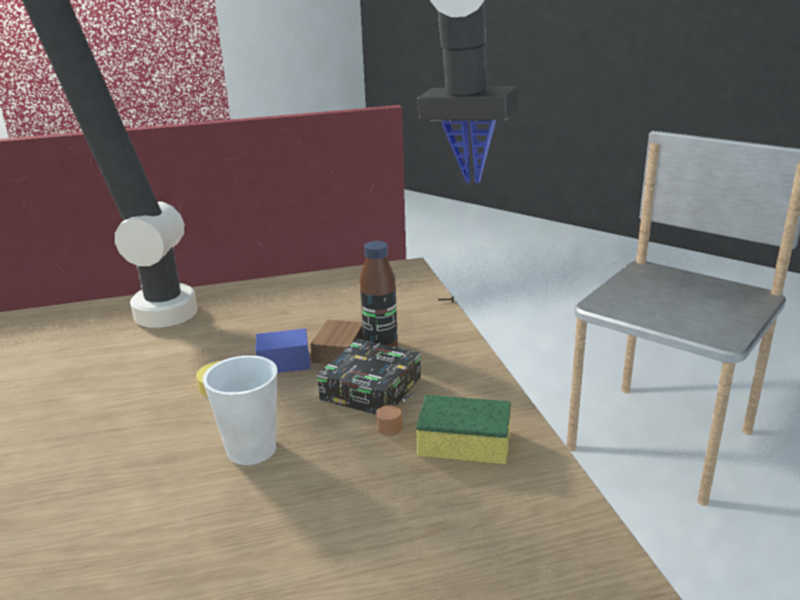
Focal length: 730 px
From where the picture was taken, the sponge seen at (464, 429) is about 767 mm away.
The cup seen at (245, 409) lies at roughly 749 mm from the camera.
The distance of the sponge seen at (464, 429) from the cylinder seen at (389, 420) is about 94 mm.
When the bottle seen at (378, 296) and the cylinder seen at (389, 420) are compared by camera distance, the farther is the bottle.
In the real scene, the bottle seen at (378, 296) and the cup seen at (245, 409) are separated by 268 mm, point to point.
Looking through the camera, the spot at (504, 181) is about 3977 mm away.
